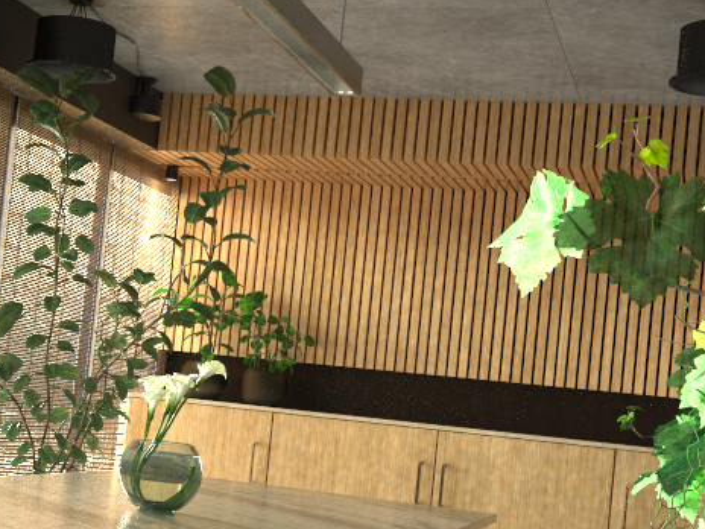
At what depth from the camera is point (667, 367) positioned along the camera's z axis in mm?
9923

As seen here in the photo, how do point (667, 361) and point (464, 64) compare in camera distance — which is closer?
point (464, 64)

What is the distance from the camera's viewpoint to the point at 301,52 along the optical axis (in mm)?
6006

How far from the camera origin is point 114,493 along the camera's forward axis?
16.9 feet

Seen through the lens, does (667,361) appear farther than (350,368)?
No

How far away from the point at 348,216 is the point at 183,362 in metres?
1.84

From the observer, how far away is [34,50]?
751cm

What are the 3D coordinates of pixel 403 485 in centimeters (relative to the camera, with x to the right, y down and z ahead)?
(36, 158, 966)

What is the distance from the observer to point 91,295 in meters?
9.60

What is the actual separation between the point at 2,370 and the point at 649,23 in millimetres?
3983

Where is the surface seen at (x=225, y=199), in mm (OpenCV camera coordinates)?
(-1033, -524, 10939)

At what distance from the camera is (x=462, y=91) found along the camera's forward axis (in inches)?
359

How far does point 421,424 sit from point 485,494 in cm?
66

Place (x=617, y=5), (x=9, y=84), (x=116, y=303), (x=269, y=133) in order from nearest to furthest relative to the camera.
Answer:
(x=617, y=5)
(x=9, y=84)
(x=116, y=303)
(x=269, y=133)

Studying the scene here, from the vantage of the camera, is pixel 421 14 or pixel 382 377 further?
pixel 382 377

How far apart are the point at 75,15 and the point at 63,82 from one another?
388 mm

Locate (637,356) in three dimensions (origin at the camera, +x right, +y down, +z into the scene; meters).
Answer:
(2.05, 0.67, 9.98)

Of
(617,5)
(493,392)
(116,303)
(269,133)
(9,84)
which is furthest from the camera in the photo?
(493,392)

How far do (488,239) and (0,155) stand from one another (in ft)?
12.8

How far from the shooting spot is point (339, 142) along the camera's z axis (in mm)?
9531

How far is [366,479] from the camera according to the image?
31.9 feet

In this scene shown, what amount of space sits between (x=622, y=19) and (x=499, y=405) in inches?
155

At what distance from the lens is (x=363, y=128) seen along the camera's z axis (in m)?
9.50
